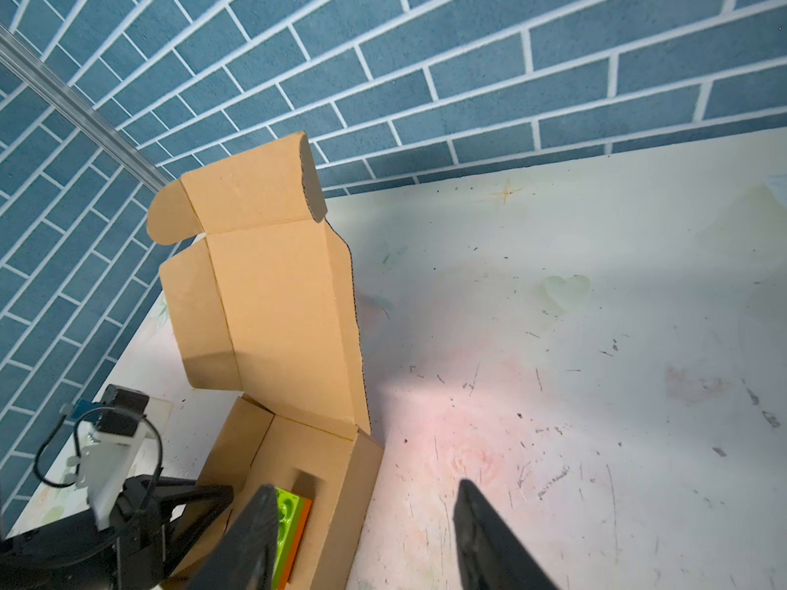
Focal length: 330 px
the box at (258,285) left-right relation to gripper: Left.
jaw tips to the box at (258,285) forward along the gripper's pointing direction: 19.3 cm.
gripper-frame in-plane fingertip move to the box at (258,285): 8.1 cm left; 2.1 cm down.
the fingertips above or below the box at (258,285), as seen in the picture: Below.
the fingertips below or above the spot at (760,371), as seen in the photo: Below.
